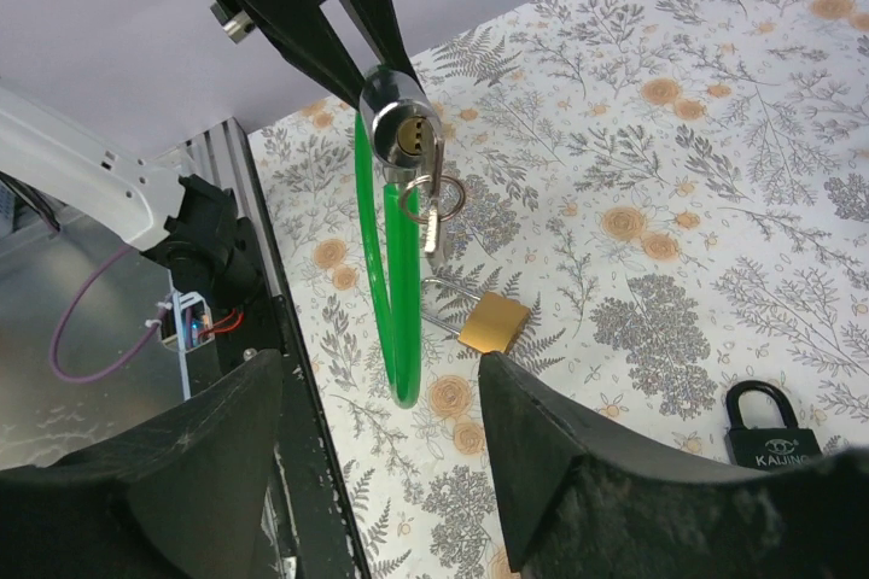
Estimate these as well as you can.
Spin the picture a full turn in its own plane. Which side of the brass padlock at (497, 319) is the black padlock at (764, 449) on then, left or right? Right
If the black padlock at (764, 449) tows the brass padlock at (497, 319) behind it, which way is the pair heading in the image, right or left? Right
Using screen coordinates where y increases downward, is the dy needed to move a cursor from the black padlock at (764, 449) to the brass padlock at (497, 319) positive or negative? Negative
